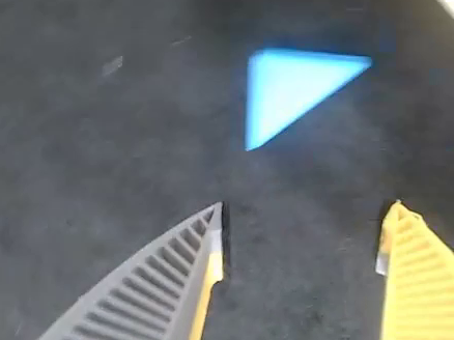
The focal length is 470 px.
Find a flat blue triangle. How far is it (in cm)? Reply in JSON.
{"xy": [294, 89], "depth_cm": 16.3}
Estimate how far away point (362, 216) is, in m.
0.183
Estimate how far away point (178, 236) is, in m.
0.109
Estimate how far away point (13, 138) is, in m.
0.181
